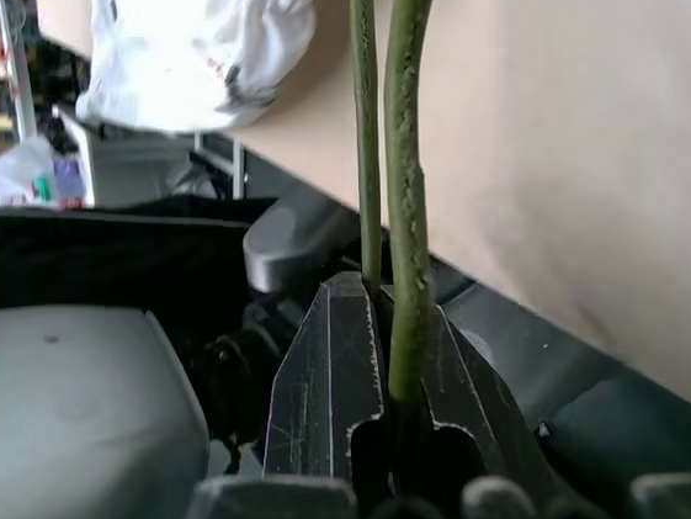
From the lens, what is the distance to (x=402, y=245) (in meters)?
0.06

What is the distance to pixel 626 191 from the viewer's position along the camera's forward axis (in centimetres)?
13.2

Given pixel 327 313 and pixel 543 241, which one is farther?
pixel 543 241

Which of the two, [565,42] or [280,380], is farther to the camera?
[565,42]

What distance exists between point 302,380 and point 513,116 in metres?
0.12

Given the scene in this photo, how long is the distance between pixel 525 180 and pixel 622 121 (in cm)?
3.1

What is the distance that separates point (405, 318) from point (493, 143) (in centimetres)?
11.0

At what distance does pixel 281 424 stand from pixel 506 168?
0.402ft

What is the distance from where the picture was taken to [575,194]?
142 millimetres

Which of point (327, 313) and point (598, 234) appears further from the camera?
point (598, 234)

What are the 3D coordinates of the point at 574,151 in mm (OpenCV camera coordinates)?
(65, -31, 139)

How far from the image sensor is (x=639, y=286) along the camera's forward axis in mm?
136

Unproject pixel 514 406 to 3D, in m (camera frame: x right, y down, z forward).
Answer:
(0.022, 0.019, 0.063)

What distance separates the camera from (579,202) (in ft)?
0.47

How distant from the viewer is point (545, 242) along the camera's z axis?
0.15m

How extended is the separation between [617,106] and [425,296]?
10.1 cm

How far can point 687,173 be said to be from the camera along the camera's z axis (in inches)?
4.78

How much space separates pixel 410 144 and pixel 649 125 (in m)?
0.10

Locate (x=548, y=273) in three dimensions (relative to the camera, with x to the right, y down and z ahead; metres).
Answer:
(0.064, 0.004, 0.154)

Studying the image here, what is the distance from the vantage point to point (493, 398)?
0.06m

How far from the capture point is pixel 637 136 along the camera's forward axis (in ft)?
0.42
